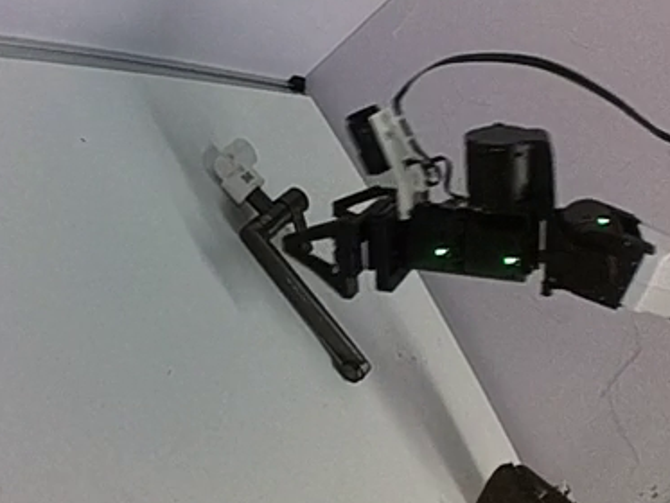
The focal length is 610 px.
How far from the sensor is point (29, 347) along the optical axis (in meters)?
0.377

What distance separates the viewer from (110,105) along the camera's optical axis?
571 mm

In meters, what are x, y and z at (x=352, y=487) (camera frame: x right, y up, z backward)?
(0.022, -0.219, -0.543)

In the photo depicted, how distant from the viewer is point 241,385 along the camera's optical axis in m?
0.509

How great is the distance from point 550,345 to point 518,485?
76.9 cm

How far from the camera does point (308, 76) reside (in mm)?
953

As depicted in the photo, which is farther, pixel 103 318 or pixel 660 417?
pixel 660 417

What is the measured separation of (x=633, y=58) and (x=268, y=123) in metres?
0.490

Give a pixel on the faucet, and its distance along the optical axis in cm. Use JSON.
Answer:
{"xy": [302, 299], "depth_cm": 61.1}

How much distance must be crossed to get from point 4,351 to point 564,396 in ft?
2.338

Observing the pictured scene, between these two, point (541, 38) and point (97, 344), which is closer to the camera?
point (97, 344)

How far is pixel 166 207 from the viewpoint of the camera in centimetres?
55.6

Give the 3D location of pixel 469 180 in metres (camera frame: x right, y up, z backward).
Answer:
(0.103, 0.052, -0.457)

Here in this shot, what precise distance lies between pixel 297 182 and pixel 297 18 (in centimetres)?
23.2

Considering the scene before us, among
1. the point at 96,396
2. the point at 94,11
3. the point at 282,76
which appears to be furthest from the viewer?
the point at 282,76

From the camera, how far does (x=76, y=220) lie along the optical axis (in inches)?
18.30

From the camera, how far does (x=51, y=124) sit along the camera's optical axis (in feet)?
1.623

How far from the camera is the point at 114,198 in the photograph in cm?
50.8
